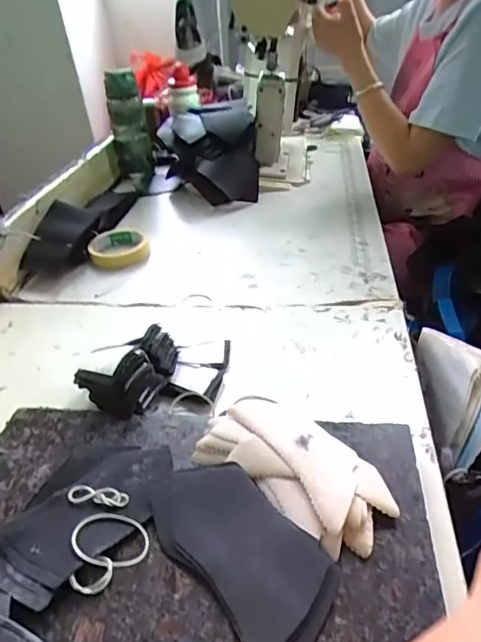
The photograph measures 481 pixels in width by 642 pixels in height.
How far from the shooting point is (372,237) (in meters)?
0.76

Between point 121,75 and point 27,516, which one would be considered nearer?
point 27,516

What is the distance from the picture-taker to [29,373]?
55.1cm

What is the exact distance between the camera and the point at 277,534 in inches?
13.32

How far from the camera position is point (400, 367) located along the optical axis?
1.663 feet

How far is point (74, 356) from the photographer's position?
0.57 metres

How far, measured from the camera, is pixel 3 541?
1.149ft

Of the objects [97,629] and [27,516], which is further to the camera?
[27,516]

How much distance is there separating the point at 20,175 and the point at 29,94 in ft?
1.05

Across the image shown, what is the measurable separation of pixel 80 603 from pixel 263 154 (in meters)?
0.87

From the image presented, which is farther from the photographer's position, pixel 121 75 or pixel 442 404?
pixel 121 75

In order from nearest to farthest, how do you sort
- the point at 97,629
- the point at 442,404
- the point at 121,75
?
the point at 97,629 < the point at 442,404 < the point at 121,75

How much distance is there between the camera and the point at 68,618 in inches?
12.24

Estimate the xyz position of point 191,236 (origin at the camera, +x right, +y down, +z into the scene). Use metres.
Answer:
(-0.082, -0.142, 0.833)

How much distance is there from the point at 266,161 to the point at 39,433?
2.445 ft

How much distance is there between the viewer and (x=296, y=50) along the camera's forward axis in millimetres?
1232

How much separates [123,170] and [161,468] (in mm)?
823

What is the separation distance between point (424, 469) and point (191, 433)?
0.645 feet

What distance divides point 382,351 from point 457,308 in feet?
1.06

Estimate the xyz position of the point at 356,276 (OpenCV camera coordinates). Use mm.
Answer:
(158, -61, 676)

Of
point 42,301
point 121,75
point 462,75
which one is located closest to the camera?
point 42,301

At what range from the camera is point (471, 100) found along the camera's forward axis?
864 millimetres

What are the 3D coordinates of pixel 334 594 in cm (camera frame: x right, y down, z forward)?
(5.9, 17.0, 30.8)
